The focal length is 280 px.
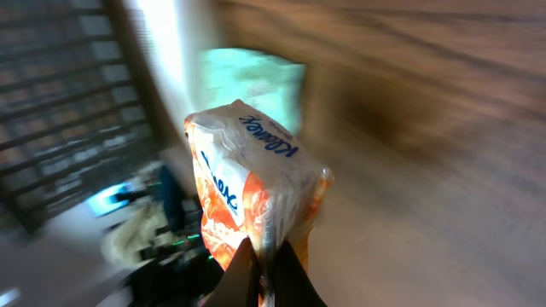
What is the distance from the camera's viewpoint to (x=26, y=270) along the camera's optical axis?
7.603 feet

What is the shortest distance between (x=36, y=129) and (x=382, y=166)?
0.481m

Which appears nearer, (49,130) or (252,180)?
(252,180)

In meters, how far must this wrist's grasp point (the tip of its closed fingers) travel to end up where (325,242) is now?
0.122

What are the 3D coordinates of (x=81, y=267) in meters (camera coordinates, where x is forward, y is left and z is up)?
(2.535, 1.750, -1.067)

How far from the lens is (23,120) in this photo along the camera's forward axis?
38.7 cm

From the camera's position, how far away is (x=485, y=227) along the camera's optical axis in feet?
0.329

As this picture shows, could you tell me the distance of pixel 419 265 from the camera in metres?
0.135

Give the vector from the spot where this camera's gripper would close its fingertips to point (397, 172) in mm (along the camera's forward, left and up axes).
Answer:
(29, -57, 26)

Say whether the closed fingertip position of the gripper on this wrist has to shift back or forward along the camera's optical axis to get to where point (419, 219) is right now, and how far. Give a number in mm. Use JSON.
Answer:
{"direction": "forward", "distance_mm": 29}

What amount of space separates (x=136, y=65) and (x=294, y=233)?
47.9 cm

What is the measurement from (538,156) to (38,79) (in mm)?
514

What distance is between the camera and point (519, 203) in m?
0.088

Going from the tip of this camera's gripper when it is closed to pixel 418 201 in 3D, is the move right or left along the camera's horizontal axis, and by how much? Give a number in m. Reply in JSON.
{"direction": "right", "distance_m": 0.065}

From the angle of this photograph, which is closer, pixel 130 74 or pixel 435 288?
pixel 435 288

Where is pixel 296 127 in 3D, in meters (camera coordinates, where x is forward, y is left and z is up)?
(0.172, -0.016, 0.015)

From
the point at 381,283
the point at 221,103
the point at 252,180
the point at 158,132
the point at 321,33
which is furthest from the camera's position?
the point at 158,132

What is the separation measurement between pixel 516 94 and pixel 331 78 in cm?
7.2

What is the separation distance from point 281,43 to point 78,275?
318.9 cm

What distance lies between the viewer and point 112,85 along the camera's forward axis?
45.0 centimetres

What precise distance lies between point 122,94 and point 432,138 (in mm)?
487

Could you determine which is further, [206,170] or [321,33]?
[321,33]

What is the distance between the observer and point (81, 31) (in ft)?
1.307

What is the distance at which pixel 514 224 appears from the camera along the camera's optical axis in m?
0.092

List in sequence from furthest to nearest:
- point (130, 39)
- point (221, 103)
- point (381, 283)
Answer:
point (130, 39) → point (221, 103) → point (381, 283)

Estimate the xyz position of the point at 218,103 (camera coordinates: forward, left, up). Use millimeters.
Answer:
(193, 36, 34)

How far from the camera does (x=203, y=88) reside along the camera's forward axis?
0.196 meters
